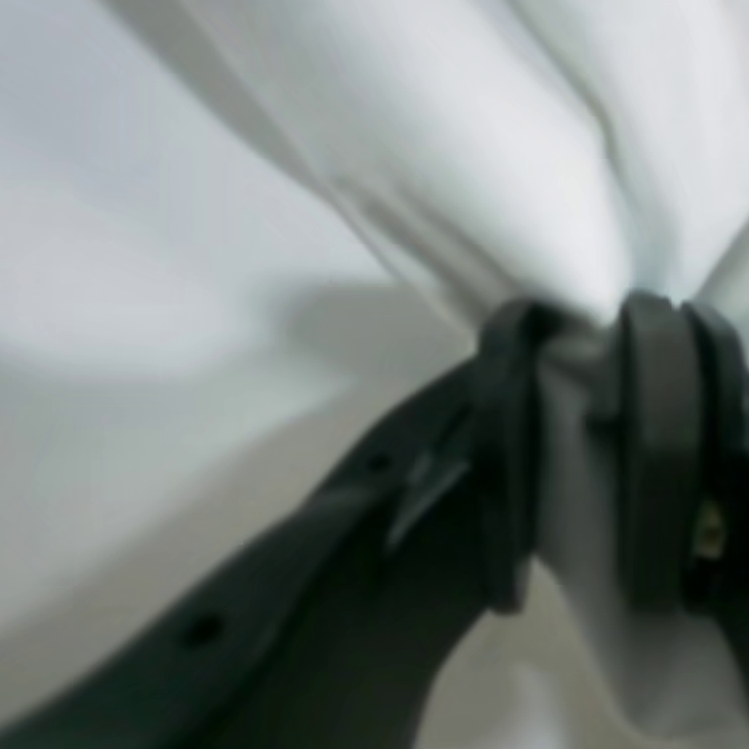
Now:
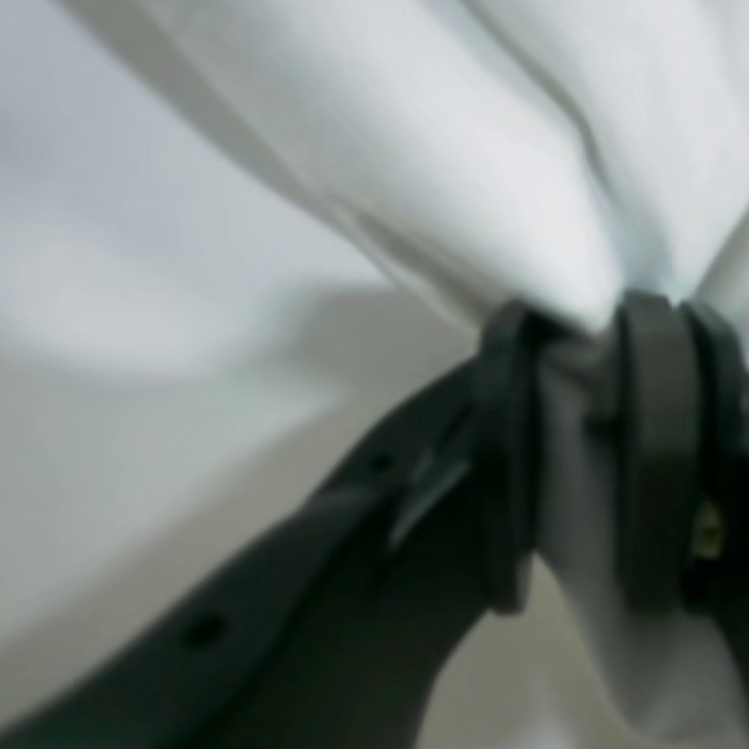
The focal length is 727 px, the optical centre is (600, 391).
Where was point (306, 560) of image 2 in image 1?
on the gripper
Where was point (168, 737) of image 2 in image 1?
on the gripper
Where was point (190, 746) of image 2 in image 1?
on the gripper
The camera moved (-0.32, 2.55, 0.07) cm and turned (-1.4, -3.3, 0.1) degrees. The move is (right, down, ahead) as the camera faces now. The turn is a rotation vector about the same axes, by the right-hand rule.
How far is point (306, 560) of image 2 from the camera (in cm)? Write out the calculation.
Match in image 1: it moves with the camera, so can't triangulate
Depth by eye: about 6.6 cm
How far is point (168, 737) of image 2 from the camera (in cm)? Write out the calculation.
Match in image 1: it moves with the camera, so can't triangulate
Depth by eye: about 4.9 cm
